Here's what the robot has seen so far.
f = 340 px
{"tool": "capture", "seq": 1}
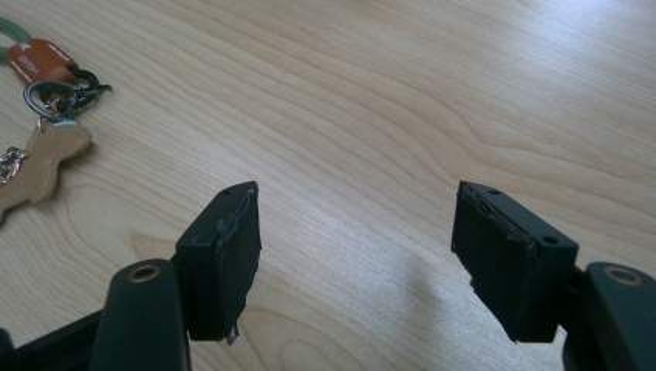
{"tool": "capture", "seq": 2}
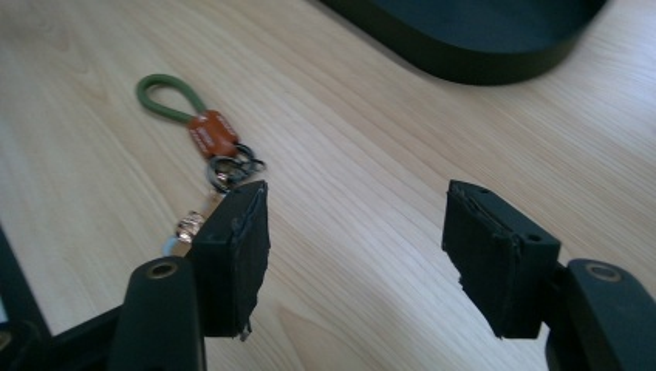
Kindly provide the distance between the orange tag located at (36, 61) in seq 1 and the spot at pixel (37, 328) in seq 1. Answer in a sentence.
The 3D distance between the orange tag located at (36, 61) in seq 1 and the spot at pixel (37, 328) in seq 1 comes to 135 mm.
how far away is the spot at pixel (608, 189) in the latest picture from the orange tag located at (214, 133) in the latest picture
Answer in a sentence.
The estimated distance from the spot at pixel (608, 189) in the latest picture to the orange tag located at (214, 133) in the latest picture is 237 mm.
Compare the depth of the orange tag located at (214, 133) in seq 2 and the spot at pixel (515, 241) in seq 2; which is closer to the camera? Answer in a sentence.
For the orange tag located at (214, 133) in seq 2 versus the spot at pixel (515, 241) in seq 2, closer to the camera is the spot at pixel (515, 241) in seq 2.
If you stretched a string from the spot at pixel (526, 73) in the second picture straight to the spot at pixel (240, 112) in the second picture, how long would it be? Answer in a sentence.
Measured in 3D, the distance from the spot at pixel (526, 73) in the second picture to the spot at pixel (240, 112) in the second picture is 195 mm.
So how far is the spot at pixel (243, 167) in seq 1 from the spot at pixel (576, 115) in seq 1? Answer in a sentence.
The spot at pixel (576, 115) in seq 1 lies at a distance from the spot at pixel (243, 167) in seq 1 of about 160 mm.
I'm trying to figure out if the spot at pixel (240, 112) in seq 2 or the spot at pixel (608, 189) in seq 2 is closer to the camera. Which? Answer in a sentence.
Between the spot at pixel (608, 189) in seq 2 and the spot at pixel (240, 112) in seq 2, the nearer to the camera turns out to be the spot at pixel (608, 189) in seq 2.
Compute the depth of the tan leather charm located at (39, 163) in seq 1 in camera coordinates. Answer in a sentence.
The tan leather charm located at (39, 163) in seq 1 lies at roughly 153 mm from the camera.
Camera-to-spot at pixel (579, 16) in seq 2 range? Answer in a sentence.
The depth of the spot at pixel (579, 16) in seq 2 is 245 mm.
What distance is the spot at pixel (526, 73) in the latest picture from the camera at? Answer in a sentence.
The estimated depth of the spot at pixel (526, 73) in the latest picture from the camera is 220 mm.
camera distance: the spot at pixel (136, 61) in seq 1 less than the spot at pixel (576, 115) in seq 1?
no
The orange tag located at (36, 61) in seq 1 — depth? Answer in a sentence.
The scene depth at the orange tag located at (36, 61) in seq 1 is 174 mm.
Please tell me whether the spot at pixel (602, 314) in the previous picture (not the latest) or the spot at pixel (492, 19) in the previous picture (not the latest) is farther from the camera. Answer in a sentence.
Of the two, the spot at pixel (602, 314) in the previous picture (not the latest) and the spot at pixel (492, 19) in the previous picture (not the latest), the farther is the spot at pixel (492, 19) in the previous picture (not the latest).
